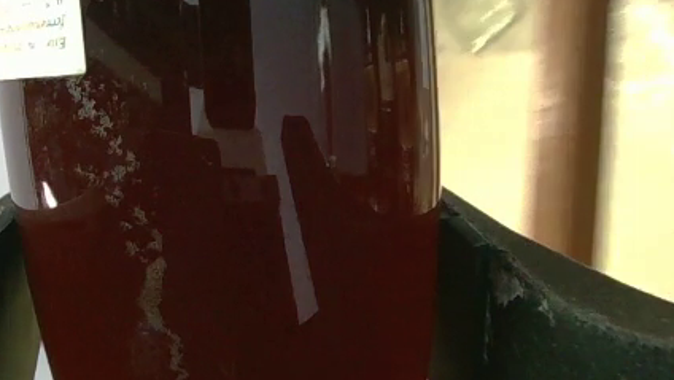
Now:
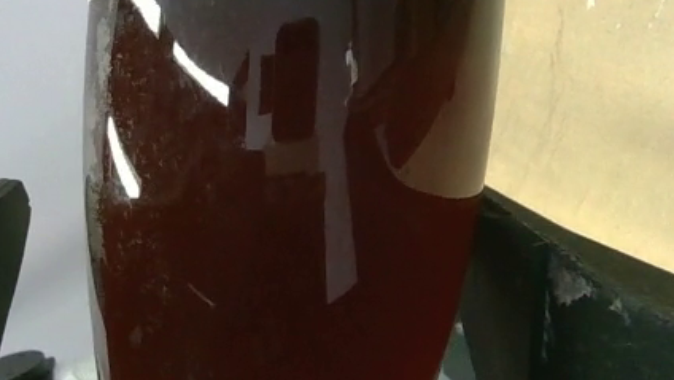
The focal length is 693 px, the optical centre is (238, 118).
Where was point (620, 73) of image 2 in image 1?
hidden
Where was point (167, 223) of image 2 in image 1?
moved
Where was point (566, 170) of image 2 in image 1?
hidden
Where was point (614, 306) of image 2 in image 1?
on the gripper
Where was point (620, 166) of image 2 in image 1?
hidden
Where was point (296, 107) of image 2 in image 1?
moved
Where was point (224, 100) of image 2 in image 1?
moved
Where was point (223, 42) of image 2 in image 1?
moved
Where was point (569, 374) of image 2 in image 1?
on the gripper
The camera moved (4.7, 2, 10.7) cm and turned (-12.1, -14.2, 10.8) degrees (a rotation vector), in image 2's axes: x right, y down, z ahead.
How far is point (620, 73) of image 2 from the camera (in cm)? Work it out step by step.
Same point in image 1: hidden, so can't triangulate
Depth ≈ 40.6 cm
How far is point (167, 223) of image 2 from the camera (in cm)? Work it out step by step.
Same point in image 1: it moved, so can't triangulate
Depth ≈ 9.4 cm
